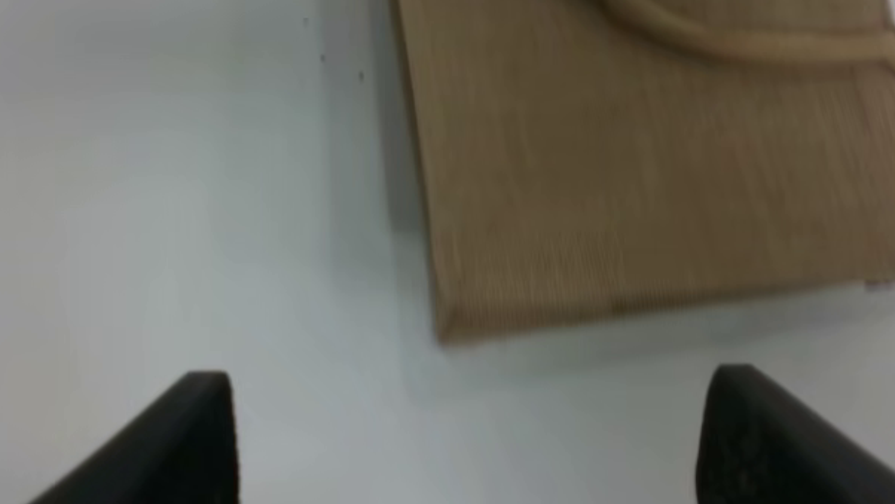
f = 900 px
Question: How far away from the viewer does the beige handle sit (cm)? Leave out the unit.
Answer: 42.9

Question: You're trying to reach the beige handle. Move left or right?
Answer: right

